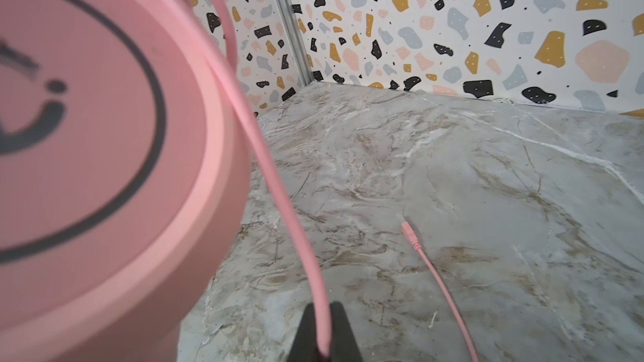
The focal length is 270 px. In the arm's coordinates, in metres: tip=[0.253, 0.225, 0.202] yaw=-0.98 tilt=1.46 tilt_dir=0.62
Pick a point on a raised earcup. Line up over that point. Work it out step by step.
Raised earcup: at (51, 113)
Where the gripper would land: (321, 316)
Offset right in the picture: about -0.035 m
Offset up in the picture: about 0.002 m
Picture right, in the arm's axes = (cos(yaw), sin(yaw)) = (cos(-0.98), sin(-0.98)) = (0.557, -0.830)
Picture up, in the arm's axes = (-sin(yaw), cos(yaw)) = (0.830, 0.557)
Move = offset right * picture right + offset up * picture up = -0.035 * (0.557, -0.830) + 0.002 * (0.830, 0.557) = (-0.018, 0.030) m
New position = tip + move = (0.253, 0.225) + (-0.018, 0.030) = (0.235, 0.255) m
Distance to move = sqrt((-0.018)^2 + 0.030^2) = 0.035 m
Lined up already (within 0.02 m)? 0.035 >= 0.02, so no
